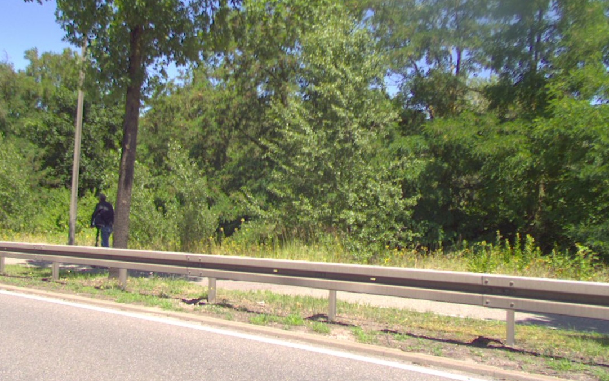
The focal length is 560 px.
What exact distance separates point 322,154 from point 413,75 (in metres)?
11.6

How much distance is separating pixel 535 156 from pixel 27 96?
100 feet

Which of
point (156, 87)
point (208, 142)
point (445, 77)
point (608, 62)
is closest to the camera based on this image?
point (156, 87)

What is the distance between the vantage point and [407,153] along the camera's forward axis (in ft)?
63.3

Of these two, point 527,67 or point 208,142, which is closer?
point 527,67

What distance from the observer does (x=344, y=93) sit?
15482 millimetres

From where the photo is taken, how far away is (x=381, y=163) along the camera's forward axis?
17349 mm

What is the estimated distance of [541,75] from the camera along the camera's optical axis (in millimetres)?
19480

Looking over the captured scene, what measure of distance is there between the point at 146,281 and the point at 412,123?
15585 mm

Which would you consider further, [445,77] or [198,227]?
[445,77]

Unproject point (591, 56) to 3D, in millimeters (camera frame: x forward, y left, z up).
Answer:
(15845, -7327, 3384)

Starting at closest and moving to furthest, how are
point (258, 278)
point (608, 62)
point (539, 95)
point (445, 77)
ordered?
1. point (258, 278)
2. point (608, 62)
3. point (539, 95)
4. point (445, 77)

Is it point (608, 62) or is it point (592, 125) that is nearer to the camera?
point (592, 125)

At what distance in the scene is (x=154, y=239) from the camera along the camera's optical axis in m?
19.7

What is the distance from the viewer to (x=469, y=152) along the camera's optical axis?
18319mm

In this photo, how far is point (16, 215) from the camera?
23.9 m

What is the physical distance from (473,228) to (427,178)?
241 centimetres

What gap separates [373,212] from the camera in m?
16.9

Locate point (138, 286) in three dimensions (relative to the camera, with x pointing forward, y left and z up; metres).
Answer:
(9.74, 2.97, -1.66)

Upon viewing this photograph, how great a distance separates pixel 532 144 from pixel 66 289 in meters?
13.6

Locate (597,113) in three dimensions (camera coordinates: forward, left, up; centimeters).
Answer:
(1414, -667, 173)

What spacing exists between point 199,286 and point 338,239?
657 centimetres

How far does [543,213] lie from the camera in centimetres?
1997
